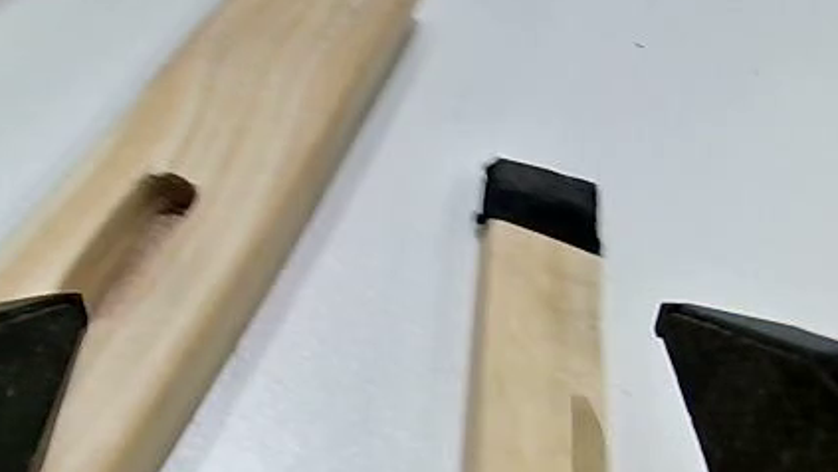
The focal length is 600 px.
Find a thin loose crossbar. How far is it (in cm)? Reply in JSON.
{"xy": [537, 357], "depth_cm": 11.8}
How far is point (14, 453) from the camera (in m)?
0.083
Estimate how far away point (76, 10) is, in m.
0.148
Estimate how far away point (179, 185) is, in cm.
11.8
